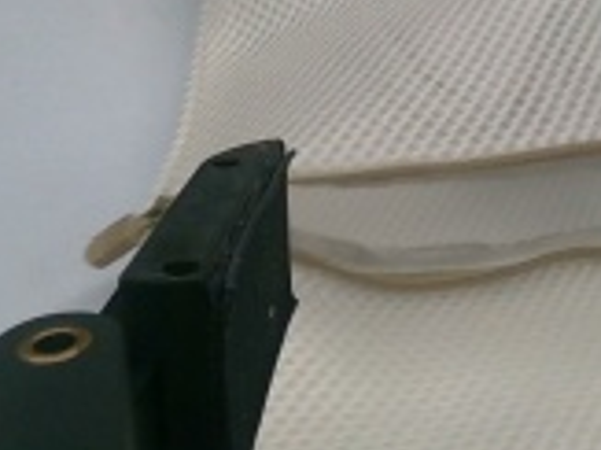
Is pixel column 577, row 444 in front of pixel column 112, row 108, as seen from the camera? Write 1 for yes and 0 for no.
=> 1
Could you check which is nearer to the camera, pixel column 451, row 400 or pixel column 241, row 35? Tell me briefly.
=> Pixel column 451, row 400.
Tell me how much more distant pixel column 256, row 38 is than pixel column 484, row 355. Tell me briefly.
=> By about 0.070 meters.
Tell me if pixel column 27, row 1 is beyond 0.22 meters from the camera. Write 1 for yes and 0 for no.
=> 1
